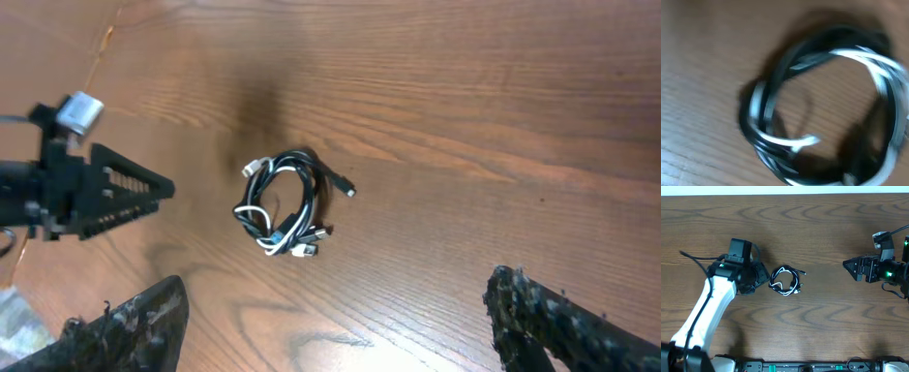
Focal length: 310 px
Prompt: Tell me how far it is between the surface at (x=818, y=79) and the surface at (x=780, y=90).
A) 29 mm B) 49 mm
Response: A

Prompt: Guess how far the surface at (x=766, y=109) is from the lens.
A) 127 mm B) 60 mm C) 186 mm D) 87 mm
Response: C

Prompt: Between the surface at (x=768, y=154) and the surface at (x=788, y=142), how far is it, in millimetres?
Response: 16 mm

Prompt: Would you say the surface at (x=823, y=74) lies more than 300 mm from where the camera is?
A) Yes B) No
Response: B

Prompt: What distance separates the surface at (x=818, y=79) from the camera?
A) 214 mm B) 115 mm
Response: A

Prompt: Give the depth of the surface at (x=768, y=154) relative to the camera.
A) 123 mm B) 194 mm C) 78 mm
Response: B

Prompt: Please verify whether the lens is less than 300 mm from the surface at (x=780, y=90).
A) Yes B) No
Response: A

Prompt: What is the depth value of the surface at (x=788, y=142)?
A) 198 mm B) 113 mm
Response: A

